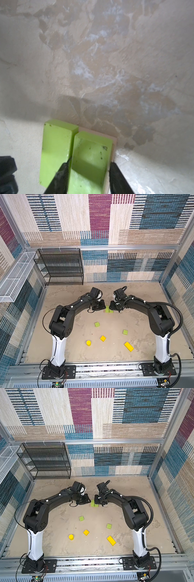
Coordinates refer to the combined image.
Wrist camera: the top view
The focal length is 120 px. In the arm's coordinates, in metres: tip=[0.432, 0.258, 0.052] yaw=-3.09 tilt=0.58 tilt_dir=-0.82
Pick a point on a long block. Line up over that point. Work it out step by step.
Long block: at (90, 164)
Where the gripper would land: (88, 170)
Error right in the image ≈ 0.001 m
Error up in the image ≈ 0.005 m
Image right, in the arm's axes = (cos(yaw), sin(yaw)) = (cos(-3.09), sin(-3.09)) = (-0.999, -0.052)
Image up, in the arm's axes = (-sin(yaw), cos(yaw)) = (0.052, -0.999)
Move = error right · image right + error up · image up = 0.001 · (-0.999, -0.052) + 0.005 · (0.052, -0.999) = (-0.001, -0.005) m
New position = tip + move = (0.432, 0.258) + (-0.001, -0.005) = (0.431, 0.253) m
Length of the move = √((-0.001)² + (-0.005)²) = 0.005 m
Already lined up (within 0.02 m)? 0.005 < 0.02, so yes
